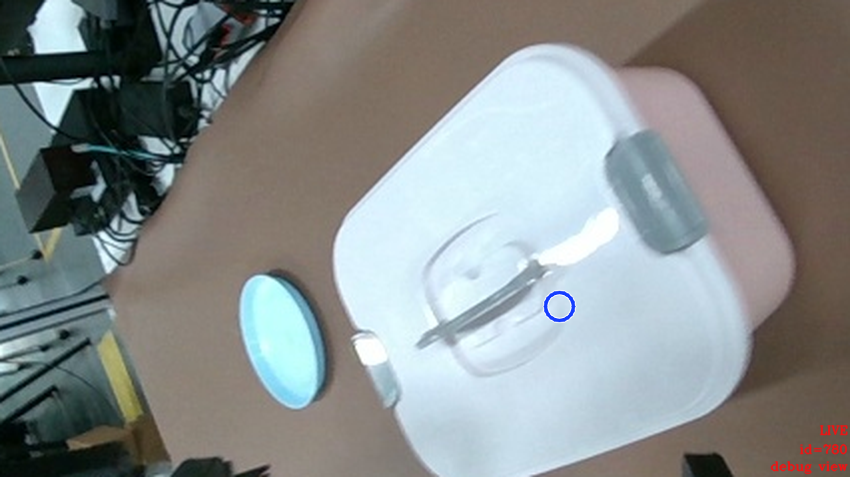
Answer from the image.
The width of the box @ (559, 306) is 24 centimeters.
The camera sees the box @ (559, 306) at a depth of 48 centimeters.
